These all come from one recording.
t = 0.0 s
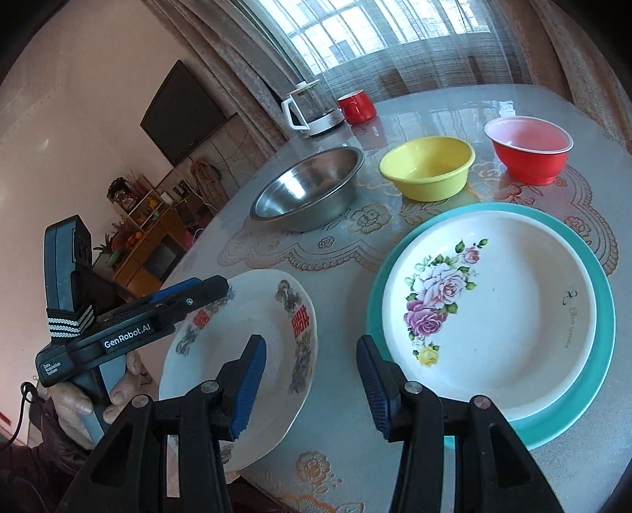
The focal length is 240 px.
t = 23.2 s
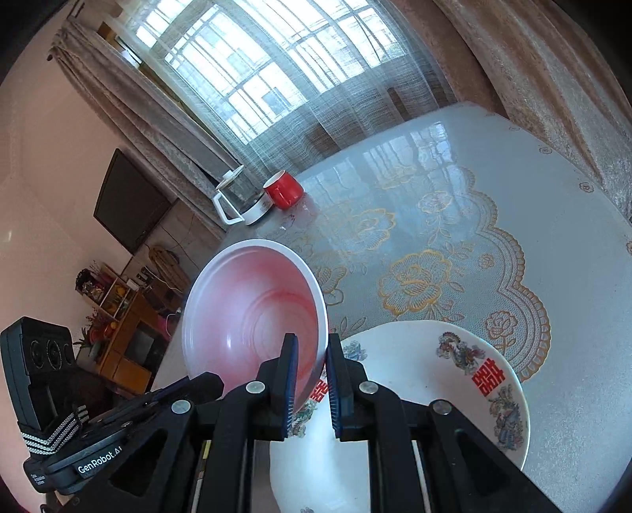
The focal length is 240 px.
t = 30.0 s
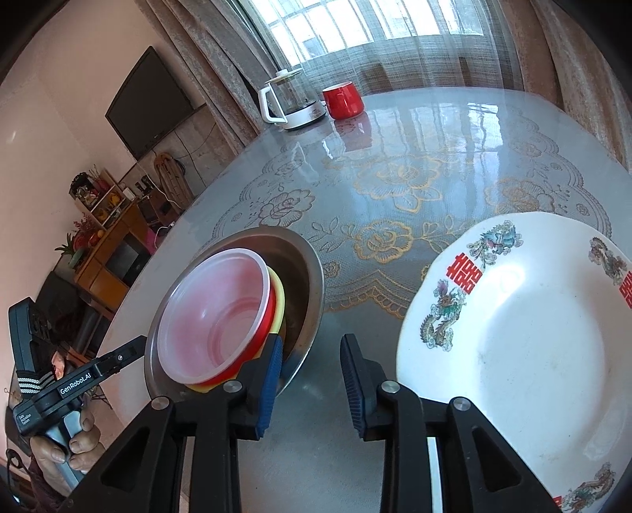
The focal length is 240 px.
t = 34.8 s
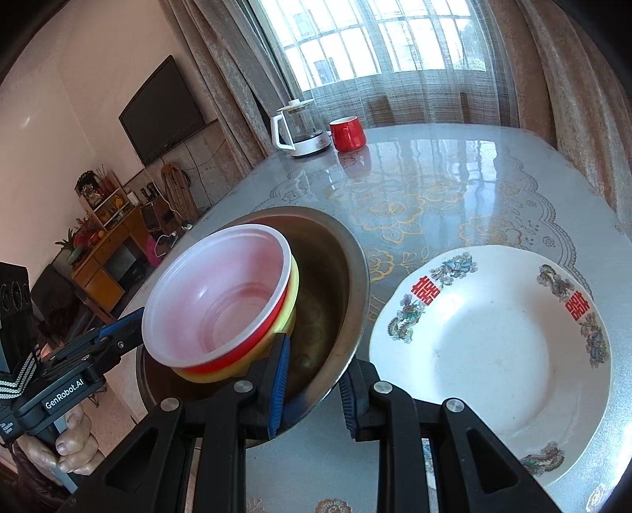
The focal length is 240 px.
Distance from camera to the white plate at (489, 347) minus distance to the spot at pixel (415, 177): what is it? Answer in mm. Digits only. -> -248
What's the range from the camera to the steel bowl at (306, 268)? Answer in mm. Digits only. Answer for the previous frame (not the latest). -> 162
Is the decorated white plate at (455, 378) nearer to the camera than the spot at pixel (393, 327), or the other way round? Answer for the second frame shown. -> decorated white plate at (455, 378)
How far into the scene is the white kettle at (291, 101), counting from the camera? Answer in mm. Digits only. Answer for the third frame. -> 536
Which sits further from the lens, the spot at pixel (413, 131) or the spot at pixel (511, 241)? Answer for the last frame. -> spot at pixel (413, 131)
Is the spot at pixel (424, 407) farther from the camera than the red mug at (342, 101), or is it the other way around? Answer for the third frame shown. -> red mug at (342, 101)
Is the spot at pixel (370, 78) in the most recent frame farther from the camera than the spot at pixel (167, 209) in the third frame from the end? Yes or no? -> No.
